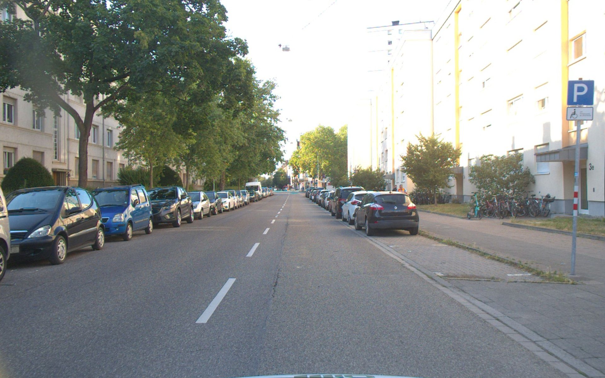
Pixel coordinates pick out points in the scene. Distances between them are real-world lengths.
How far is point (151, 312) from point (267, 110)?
66121 mm

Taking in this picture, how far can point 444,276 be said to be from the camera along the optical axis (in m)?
9.15

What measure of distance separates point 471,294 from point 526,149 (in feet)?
69.2

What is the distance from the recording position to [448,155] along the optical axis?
33.8 meters

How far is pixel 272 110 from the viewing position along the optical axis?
7700 cm

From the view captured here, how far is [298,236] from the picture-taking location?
17.3 metres

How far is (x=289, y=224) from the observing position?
23.3 metres

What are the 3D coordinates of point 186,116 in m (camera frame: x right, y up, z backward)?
(-6.62, 3.62, -27.79)

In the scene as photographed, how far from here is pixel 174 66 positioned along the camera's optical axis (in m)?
17.5

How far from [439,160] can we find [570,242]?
814 inches

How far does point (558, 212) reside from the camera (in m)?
22.5

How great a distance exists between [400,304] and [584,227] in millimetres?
11291

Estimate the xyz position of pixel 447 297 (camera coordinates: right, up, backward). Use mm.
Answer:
(2023, -1535, -7328)

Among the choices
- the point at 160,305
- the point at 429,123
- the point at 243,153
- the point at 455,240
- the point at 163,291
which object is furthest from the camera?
the point at 243,153

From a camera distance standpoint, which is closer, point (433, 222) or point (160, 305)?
point (160, 305)

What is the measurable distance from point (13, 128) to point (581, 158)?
32.1 meters

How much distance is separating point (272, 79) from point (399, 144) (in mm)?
25254

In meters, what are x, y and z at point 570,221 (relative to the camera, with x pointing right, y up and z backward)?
(9.07, -1.17, -17.54)

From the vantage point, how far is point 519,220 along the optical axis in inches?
772

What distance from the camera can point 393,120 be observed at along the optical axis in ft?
196

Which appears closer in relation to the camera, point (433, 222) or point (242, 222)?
point (433, 222)

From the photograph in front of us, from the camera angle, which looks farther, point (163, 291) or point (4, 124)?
point (4, 124)

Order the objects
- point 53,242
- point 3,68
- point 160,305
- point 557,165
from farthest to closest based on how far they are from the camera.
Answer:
point 557,165
point 3,68
point 53,242
point 160,305
